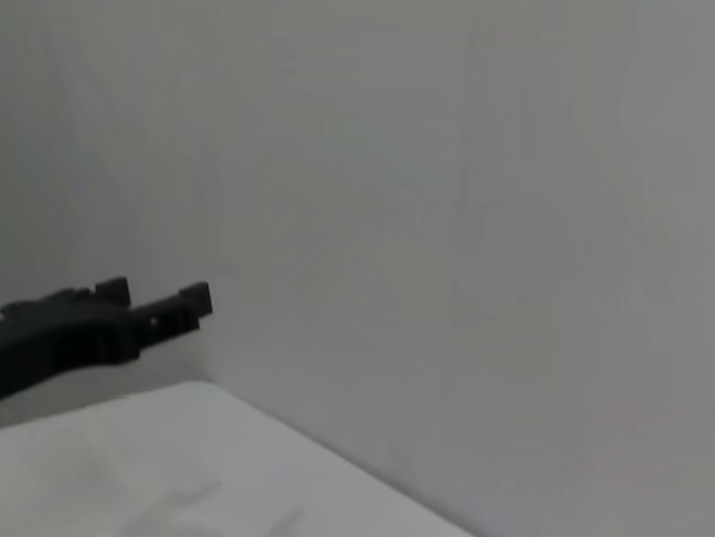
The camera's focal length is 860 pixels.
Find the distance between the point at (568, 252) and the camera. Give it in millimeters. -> Depth: 468 millimeters.
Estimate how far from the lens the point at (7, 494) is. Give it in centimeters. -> 57.6 centimeters.
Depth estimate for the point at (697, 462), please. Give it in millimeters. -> It's about 427 millimeters away.
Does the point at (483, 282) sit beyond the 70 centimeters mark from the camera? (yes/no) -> No
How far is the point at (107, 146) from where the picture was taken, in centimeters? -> The depth is 82.4 centimeters.
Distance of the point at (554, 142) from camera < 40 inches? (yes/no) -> Yes
